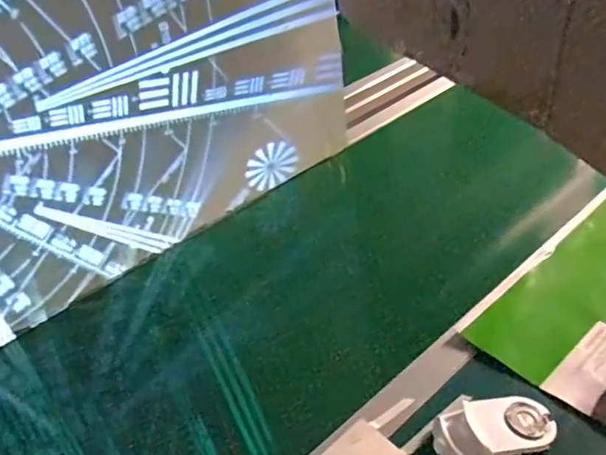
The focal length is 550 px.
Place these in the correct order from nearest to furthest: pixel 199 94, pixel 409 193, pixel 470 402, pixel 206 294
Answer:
1. pixel 470 402
2. pixel 199 94
3. pixel 206 294
4. pixel 409 193

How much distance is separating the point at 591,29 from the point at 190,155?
1.747 feet

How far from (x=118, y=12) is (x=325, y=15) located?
1.075 feet

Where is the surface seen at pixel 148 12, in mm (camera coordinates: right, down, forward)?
(-192, -265, 702)

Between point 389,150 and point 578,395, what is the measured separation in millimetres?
562

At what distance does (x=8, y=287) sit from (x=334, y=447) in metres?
0.461

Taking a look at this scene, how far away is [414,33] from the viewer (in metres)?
0.702

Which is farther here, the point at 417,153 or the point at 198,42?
the point at 417,153

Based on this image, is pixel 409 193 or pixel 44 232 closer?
pixel 44 232

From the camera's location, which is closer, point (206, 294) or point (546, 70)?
point (546, 70)

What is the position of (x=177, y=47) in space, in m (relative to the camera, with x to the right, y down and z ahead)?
(-0.164, -0.234, 0.739)

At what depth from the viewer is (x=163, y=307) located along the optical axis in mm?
875

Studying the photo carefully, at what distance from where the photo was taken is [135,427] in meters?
0.598

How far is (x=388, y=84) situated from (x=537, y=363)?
50.5 centimetres

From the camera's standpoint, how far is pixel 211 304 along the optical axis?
0.921m

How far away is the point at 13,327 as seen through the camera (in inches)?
28.59

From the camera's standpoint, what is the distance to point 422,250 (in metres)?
1.027

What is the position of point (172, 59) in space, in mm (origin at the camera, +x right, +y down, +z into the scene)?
(-172, -219, 740)

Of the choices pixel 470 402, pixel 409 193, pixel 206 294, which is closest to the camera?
pixel 470 402

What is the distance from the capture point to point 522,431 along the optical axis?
1.661 feet

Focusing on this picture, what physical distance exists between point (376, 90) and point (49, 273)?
0.578 metres

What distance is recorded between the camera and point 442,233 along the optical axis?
101.1 cm

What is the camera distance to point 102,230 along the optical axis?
2.503ft
